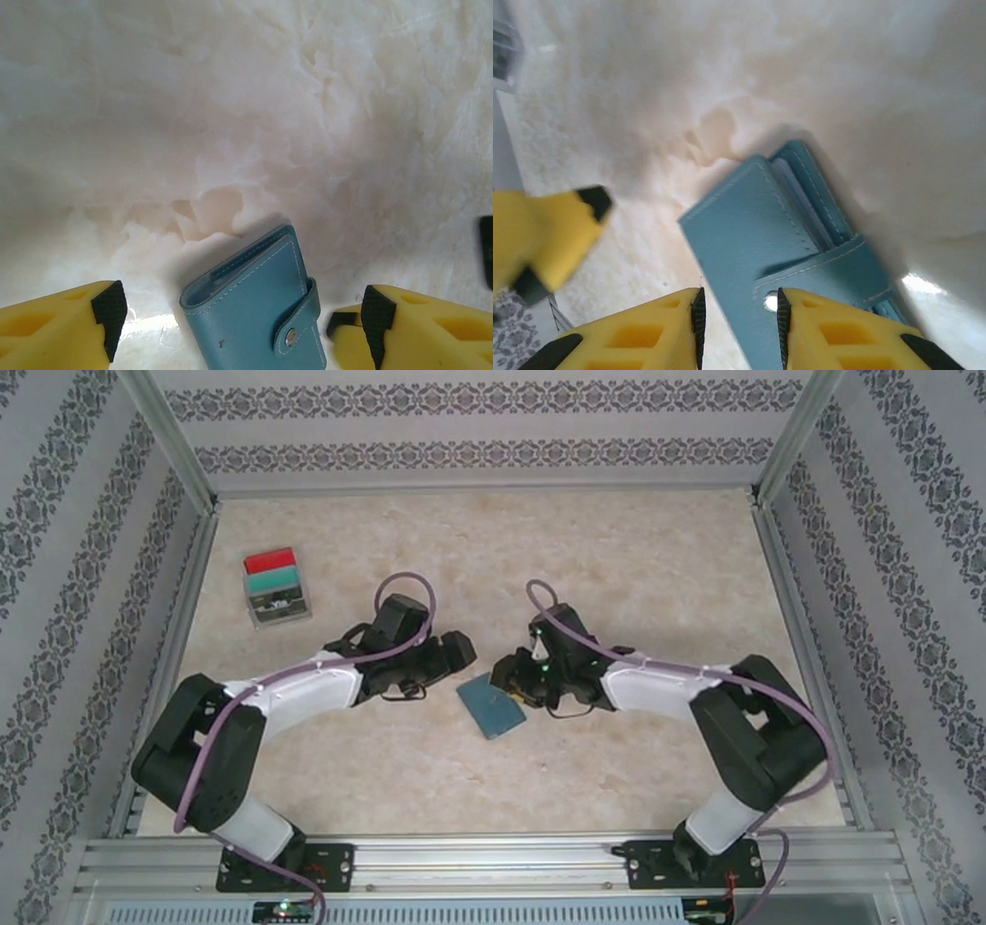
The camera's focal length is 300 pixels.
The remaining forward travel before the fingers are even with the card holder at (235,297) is 36 mm.
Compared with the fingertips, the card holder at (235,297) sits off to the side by 4 mm left.
